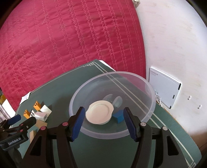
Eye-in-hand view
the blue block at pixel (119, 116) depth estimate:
15.4 cm
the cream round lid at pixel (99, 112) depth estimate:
17.8 cm
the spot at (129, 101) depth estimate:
20.6 cm
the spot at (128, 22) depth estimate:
49.9 cm
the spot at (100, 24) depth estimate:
46.5 cm
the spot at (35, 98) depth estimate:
36.6 cm
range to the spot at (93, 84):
27.8 cm
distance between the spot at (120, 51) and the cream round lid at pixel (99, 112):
58.7 cm
